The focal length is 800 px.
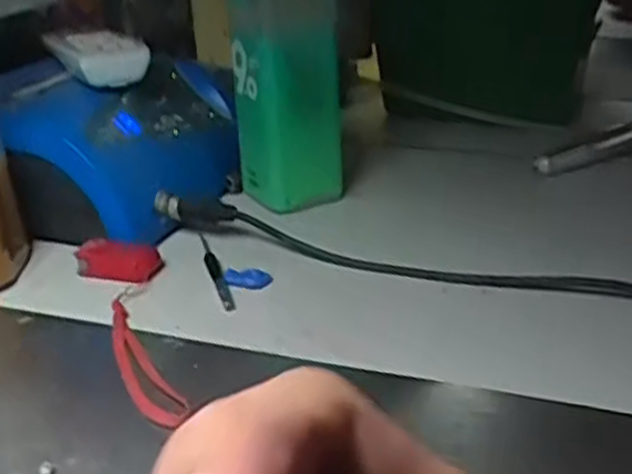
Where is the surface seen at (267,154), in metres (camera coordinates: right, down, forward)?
(-0.032, -0.054, 0.525)

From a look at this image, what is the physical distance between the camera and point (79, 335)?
41.0 centimetres

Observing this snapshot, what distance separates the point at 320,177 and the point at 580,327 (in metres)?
0.199

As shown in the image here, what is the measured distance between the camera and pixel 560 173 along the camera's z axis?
0.561 metres

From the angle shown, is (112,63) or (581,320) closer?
(581,320)

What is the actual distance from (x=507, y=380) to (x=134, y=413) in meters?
0.232

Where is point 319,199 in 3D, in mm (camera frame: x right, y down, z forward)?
(2, -25, 548)

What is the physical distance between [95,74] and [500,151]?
0.308m

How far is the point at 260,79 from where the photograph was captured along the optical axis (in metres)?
0.504

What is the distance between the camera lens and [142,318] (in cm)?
41.8

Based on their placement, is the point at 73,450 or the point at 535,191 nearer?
the point at 73,450

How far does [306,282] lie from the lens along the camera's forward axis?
482 mm

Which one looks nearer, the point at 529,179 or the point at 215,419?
the point at 215,419

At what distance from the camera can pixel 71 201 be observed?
1.593 ft

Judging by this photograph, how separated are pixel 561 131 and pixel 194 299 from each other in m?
0.333

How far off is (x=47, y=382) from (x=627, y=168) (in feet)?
1.397

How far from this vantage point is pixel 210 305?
422 mm

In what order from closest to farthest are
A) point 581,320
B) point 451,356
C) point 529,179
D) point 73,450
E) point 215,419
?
point 215,419, point 73,450, point 581,320, point 451,356, point 529,179

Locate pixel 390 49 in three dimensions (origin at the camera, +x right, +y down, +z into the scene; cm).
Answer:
(6.2, -15.8, 67.4)

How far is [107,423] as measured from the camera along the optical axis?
33.1cm

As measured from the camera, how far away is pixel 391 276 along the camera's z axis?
0.445m

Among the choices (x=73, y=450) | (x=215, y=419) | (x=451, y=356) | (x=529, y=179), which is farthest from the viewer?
(x=529, y=179)

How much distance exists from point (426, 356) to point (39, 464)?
241 millimetres
